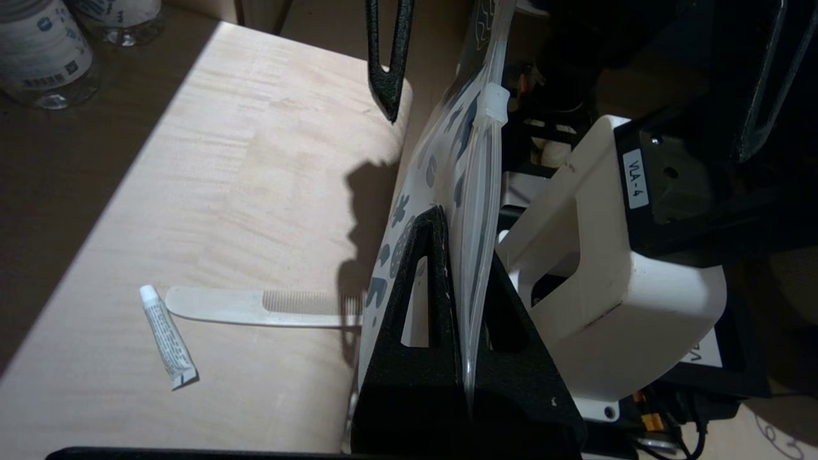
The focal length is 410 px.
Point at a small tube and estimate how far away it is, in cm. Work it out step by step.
Pixel: (167, 338)
Opposite edges: (151, 286), (186, 385)
Apparent size = sqrt((186 - 151)**2 + (385 - 286)**2) = 105 px
Real size ~ 7.1 cm
Depth = focal length * real size / apparent size = 410 * 7.1 / 105 = 27.7 cm
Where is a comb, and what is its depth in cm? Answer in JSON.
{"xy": [255, 308], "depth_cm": 29.0}
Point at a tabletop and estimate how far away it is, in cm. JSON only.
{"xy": [210, 191], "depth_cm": 32.7}
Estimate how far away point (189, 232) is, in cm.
30.8
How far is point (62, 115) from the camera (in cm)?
33.0
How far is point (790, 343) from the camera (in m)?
1.37
